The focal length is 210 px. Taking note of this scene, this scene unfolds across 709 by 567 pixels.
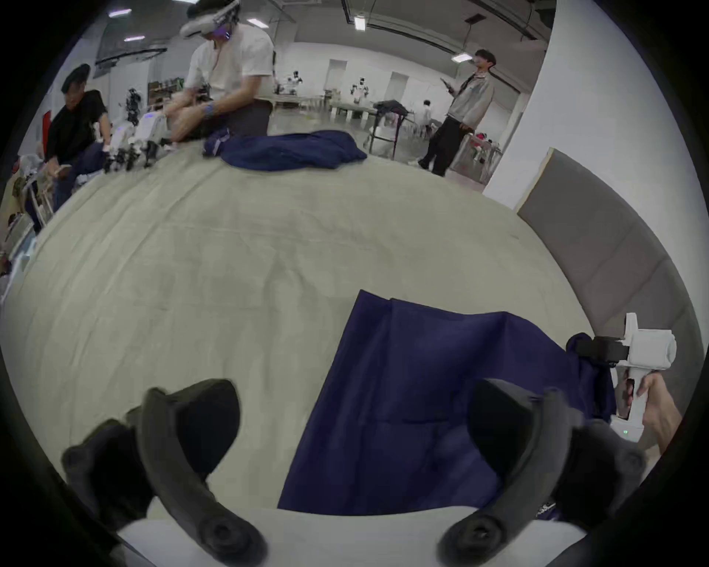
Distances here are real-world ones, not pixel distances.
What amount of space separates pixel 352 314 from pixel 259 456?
0.153 m

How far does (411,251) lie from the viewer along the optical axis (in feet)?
1.017

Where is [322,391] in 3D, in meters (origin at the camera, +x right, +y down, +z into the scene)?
(-0.027, 0.088, 0.156)

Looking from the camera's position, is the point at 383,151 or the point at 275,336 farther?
the point at 383,151

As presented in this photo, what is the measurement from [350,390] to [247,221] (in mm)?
262

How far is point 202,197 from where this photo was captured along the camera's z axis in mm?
291

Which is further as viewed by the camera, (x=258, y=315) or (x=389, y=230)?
(x=389, y=230)

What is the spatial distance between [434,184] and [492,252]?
32.4 cm

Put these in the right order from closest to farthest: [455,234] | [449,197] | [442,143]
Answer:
[455,234]
[449,197]
[442,143]

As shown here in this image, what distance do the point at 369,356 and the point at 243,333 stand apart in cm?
11.7

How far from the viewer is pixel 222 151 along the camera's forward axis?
0.423 metres

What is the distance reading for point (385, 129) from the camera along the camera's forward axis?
7.262ft

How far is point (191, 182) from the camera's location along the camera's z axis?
320mm

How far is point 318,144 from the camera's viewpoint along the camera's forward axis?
1.516 feet

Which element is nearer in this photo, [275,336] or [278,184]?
[275,336]

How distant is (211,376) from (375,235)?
278mm

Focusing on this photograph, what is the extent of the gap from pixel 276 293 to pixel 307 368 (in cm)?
8.6

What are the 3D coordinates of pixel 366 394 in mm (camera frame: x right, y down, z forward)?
(9, 91, 158)

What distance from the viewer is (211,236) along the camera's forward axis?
238mm

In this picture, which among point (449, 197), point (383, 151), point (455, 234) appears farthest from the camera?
point (383, 151)

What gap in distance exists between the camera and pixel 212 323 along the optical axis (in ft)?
0.557

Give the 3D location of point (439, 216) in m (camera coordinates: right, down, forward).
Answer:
(0.186, -0.149, 0.424)

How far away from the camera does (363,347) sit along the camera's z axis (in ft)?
0.610
